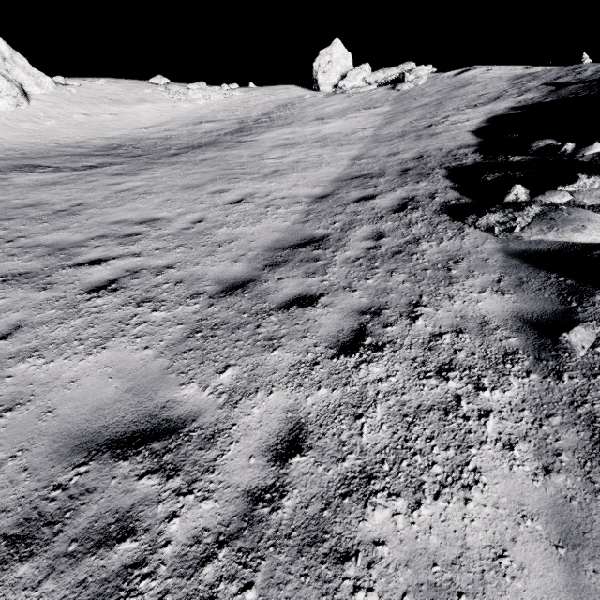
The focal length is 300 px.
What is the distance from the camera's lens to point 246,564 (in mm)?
1999

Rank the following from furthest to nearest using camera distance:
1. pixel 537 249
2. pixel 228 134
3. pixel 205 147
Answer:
1. pixel 228 134
2. pixel 205 147
3. pixel 537 249

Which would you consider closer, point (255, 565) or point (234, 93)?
point (255, 565)

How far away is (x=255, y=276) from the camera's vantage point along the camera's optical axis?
4.95 meters

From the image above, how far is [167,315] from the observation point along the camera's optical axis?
4.20 metres

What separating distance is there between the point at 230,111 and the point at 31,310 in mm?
22433

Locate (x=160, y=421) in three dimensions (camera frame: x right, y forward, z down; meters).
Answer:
(-1.32, 2.85, 1.15)

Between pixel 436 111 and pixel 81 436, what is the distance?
53.9 feet

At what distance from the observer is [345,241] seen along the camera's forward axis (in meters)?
5.62

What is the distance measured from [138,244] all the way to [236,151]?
8690 mm

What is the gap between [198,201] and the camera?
805 cm

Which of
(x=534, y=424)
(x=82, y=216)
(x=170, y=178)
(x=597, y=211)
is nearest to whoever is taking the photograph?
(x=534, y=424)

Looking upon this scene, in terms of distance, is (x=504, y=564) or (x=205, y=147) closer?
(x=504, y=564)

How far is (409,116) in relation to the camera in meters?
13.6

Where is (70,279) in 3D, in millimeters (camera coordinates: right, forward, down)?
(-3865, 5059, -340)

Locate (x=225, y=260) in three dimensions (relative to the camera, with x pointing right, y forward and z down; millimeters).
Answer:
(-1359, 5469, -726)

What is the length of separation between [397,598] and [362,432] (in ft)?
3.43

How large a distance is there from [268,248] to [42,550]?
4.75 meters

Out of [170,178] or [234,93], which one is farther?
[234,93]

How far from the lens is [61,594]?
1903 millimetres

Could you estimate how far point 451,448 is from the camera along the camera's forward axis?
2.51m

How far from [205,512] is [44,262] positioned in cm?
572

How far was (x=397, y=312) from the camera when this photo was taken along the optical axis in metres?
3.79
